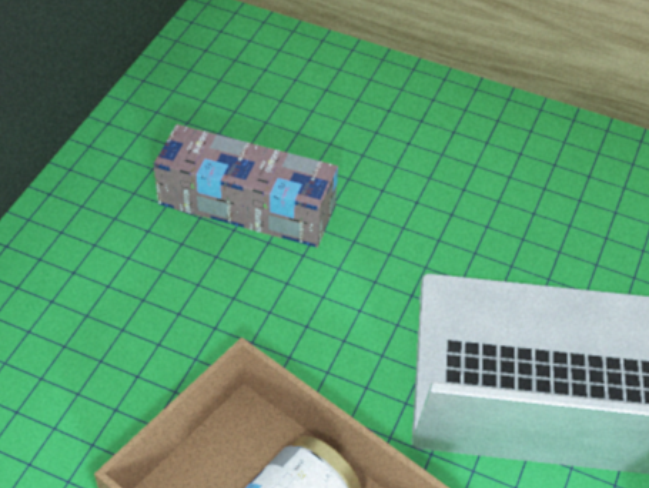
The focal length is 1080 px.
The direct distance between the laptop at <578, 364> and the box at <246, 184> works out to 41.6 cm.
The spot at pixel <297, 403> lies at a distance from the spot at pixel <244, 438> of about 6.9 cm.
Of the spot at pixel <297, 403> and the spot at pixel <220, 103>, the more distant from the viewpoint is the spot at pixel <220, 103>.
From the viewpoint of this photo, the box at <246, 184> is 122.1 cm away.
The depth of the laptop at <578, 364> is 115.3 cm.
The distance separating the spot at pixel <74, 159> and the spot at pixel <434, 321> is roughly 49.5 cm.
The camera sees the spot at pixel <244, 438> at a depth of 109.3 cm.
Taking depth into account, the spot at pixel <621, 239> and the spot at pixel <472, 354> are 26.5 cm apart.
